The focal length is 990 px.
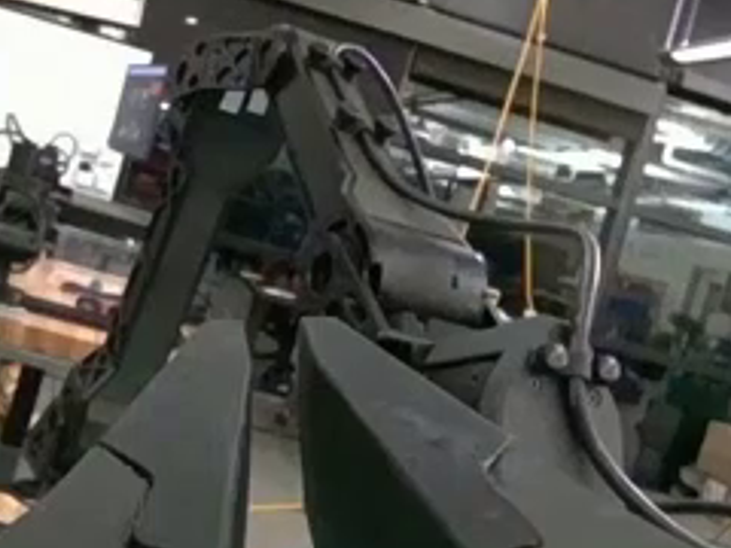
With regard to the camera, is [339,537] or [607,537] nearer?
[607,537]

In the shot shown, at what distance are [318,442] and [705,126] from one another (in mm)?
6131

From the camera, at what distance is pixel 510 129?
575.7 cm

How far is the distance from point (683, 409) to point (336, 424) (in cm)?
607.9

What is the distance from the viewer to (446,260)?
0.423 meters

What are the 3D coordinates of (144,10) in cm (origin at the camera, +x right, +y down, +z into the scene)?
(-122.4, -145.9, 535.9)

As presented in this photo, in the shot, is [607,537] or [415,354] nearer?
[607,537]

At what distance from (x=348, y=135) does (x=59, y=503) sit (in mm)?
421

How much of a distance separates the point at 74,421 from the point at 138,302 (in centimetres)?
10.4

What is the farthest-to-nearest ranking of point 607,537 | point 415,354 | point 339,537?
point 415,354 > point 339,537 > point 607,537

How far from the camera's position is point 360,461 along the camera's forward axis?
0.267 ft

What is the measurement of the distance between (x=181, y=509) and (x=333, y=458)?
0.99 inches

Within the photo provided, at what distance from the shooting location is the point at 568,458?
343 millimetres

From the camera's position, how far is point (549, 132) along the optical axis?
578.8 cm

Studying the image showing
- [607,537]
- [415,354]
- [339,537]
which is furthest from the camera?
[415,354]

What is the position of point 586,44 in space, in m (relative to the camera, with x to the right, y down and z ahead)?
(1.207, -1.292, 5.776)

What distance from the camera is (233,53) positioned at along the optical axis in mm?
603

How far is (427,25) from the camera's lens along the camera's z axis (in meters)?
5.638

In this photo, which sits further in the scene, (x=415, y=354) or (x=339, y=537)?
(x=415, y=354)

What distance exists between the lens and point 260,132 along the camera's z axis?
62.9cm

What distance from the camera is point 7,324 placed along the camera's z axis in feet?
7.543

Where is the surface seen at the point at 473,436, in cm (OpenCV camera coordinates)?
(0.8, 1.2, 8.0)
